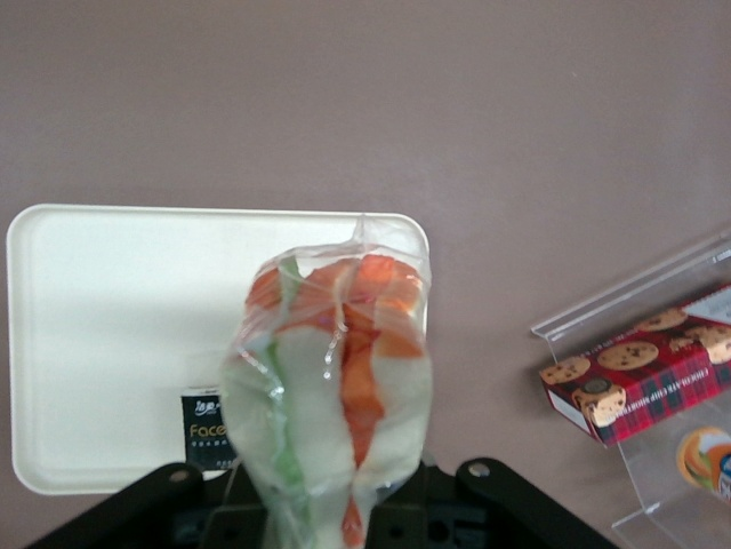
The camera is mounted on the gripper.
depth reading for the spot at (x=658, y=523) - 18.6 inches.
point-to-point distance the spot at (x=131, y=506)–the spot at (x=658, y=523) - 22.4 inches.
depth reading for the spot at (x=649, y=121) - 17.6 inches.
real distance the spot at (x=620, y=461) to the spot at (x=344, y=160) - 16.9 inches.
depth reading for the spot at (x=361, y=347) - 4.3 inches.
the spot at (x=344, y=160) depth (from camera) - 16.7 inches.
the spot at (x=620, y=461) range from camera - 18.4 inches.
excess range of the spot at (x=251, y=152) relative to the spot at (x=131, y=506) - 12.6 inches.
